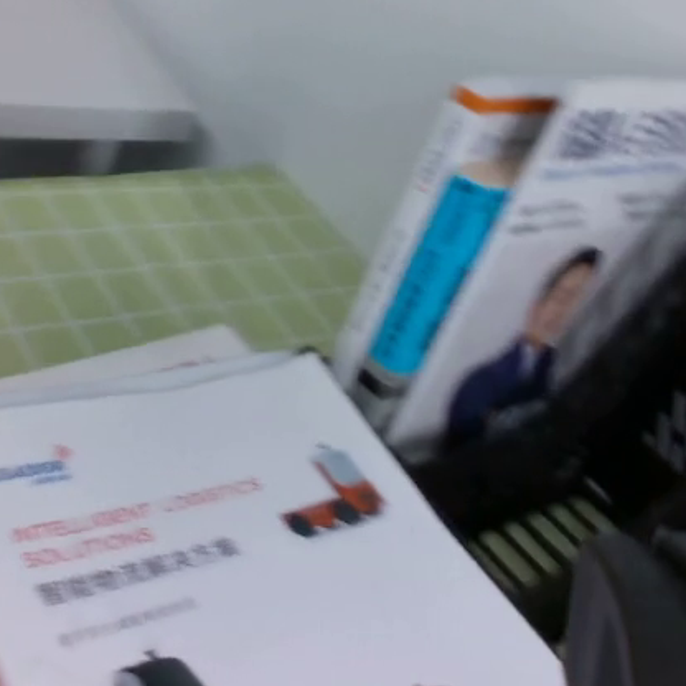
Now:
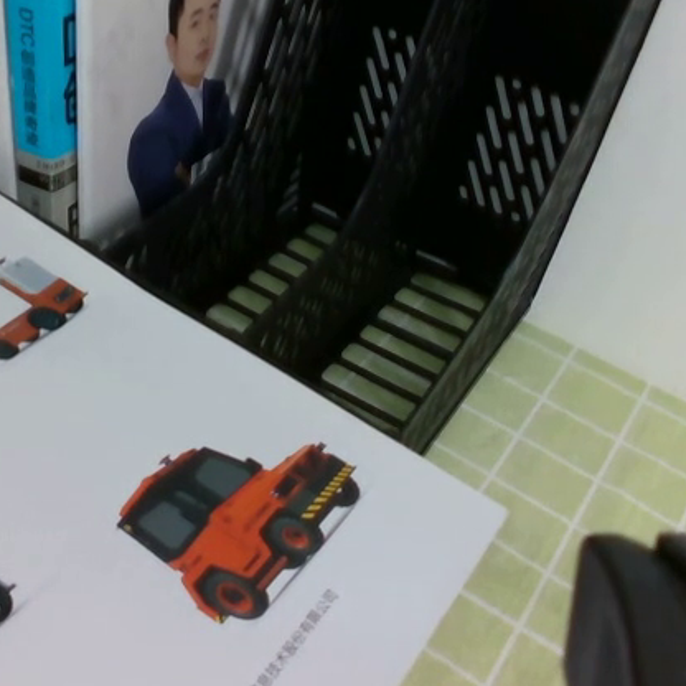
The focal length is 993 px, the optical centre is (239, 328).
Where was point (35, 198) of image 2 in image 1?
[367, 400]
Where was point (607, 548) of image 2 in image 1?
on the gripper
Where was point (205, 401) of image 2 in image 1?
[469, 648]
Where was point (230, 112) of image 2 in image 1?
[553, 379]
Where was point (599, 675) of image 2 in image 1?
on the gripper
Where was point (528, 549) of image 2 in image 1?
out of view
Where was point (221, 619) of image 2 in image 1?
out of view
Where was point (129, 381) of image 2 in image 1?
[405, 600]
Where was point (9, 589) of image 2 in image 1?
out of view
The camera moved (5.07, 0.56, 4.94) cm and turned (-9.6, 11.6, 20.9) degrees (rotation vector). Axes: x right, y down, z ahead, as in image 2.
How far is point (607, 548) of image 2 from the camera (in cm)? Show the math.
In image 1: it moves with the camera, so can't triangulate
Estimated depth: about 10.7 cm
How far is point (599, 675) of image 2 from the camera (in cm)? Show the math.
In image 1: it moves with the camera, so can't triangulate
Estimated depth: about 10.1 cm
